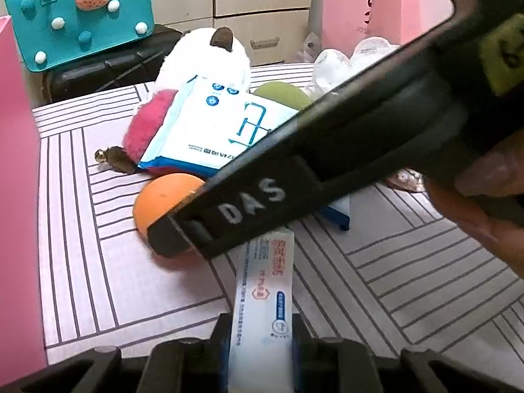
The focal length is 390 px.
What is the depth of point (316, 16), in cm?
110.4
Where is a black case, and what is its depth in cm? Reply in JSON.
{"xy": [137, 62], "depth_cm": 75.1}
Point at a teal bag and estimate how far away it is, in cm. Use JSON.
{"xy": [67, 13], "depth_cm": 62.1}
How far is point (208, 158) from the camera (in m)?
0.21
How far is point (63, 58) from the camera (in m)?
0.69
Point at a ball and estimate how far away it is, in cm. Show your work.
Location: (162, 192)
Edge pixels: (135, 222), (186, 173)
Span in the image = √((186 - 135)² + (222 - 173)²) = 71 px
Real span ≈ 3.5 cm
Distance = focal length · real span / span in the image = 390 · 3.5 / 71 = 19.2 cm
